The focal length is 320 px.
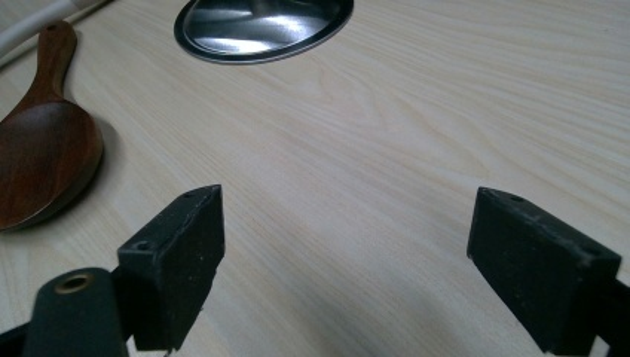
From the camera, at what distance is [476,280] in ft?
0.41

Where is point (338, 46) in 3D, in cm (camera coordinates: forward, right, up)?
(22.8, 1.7, 9.3)

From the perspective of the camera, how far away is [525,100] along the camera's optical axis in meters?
0.18

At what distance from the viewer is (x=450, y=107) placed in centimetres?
18.2

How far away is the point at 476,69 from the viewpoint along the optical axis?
19.9 centimetres

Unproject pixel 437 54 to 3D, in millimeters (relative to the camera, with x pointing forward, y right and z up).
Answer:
(211, 81, 81)

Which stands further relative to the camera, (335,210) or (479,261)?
(335,210)

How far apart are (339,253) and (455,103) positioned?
4.40 inches

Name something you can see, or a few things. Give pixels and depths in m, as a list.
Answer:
- wooden spoon [40, 159]: 0.177 m

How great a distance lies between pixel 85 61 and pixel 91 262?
0.599ft

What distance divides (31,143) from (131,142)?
0.05 metres

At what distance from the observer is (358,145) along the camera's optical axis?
0.17 m

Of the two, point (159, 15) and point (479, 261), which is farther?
point (159, 15)

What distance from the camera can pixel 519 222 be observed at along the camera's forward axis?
0.241 feet

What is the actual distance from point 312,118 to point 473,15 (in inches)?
5.88

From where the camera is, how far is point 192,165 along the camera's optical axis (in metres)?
0.18

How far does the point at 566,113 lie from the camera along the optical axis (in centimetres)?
17.0

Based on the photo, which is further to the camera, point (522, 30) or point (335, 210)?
point (522, 30)
